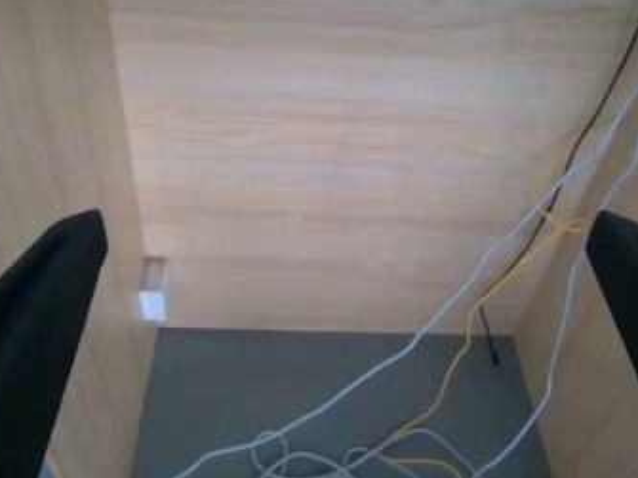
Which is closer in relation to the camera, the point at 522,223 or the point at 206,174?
the point at 206,174

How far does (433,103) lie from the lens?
94.2cm

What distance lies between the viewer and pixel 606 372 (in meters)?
0.987

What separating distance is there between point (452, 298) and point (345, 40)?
569 millimetres

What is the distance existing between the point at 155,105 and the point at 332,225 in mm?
352

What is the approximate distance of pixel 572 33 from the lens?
2.866 feet

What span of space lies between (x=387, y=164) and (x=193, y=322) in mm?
512

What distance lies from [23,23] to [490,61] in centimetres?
59.5

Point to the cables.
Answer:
[402, 454]

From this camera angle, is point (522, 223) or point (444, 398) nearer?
point (522, 223)

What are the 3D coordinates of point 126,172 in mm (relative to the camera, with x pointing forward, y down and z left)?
(958, -96, 284)

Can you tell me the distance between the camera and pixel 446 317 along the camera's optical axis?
127.0cm

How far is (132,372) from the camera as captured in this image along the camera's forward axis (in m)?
1.062

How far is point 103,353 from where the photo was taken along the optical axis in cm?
87.5

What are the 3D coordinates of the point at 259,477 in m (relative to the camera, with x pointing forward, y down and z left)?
(1.092, 0.409, 0.100)

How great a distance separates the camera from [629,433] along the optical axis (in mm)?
931

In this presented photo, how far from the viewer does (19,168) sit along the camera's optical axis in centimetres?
57.4
